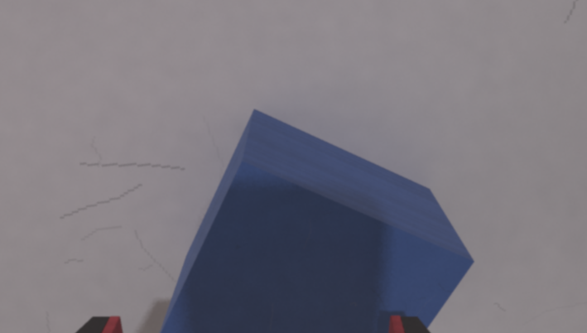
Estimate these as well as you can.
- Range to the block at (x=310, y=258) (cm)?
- about 12.5 cm
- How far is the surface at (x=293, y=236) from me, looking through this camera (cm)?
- about 12.3 cm
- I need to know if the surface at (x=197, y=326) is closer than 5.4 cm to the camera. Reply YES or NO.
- NO
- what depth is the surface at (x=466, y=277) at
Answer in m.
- about 0.180 m
